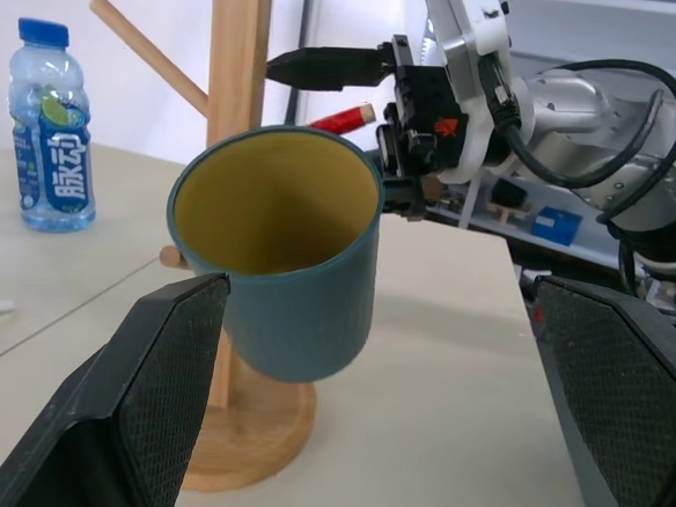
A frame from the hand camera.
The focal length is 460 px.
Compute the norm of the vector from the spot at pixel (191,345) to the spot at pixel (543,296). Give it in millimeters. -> Best guess: 75 mm.
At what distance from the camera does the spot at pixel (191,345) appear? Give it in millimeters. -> About 81 mm from the camera.
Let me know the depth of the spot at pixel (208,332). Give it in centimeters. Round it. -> About 9 cm from the camera.
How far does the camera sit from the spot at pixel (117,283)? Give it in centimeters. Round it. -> About 44 cm.
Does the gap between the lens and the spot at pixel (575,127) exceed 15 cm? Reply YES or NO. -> YES
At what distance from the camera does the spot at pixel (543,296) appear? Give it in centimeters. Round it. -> Estimated at 10 cm.
